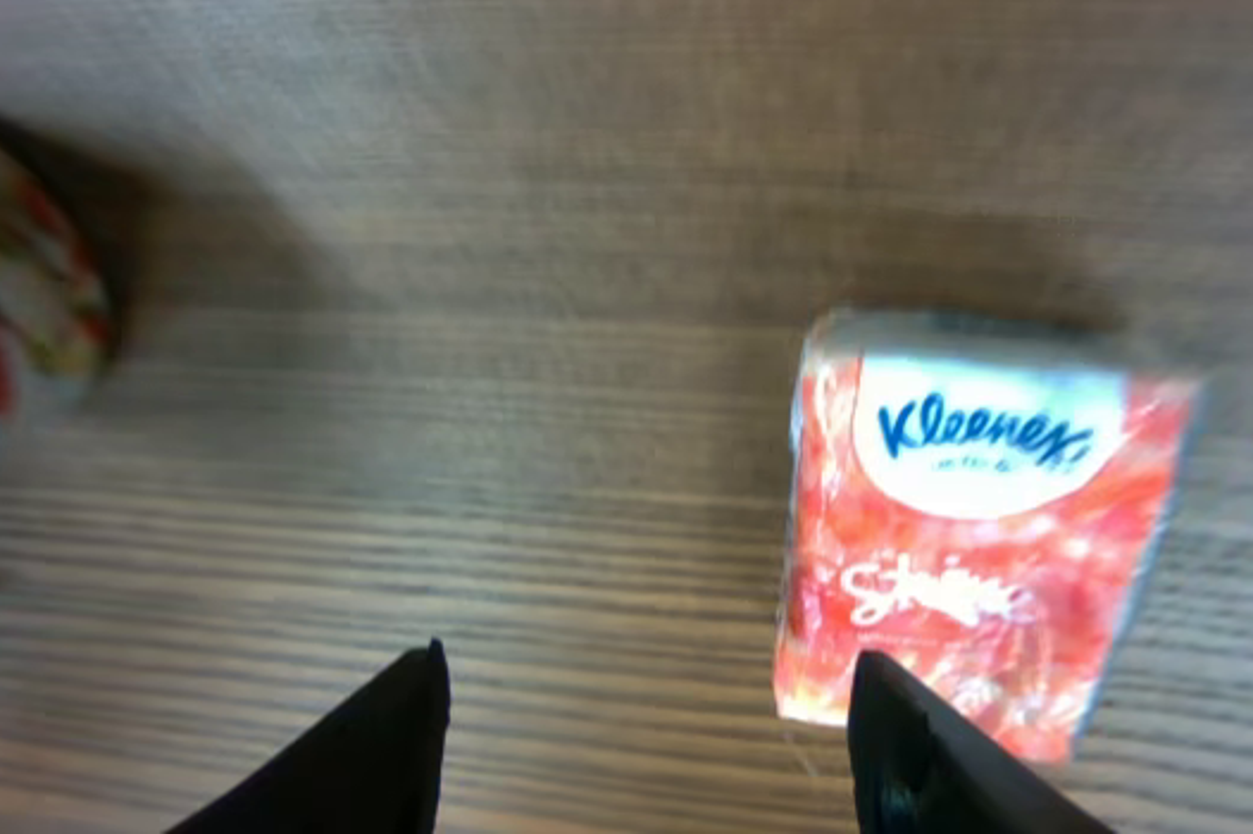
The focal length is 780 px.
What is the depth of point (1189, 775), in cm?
16.4
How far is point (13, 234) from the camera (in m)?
0.137
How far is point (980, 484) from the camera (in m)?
0.114
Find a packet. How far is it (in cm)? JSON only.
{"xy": [992, 439], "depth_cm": 11.1}
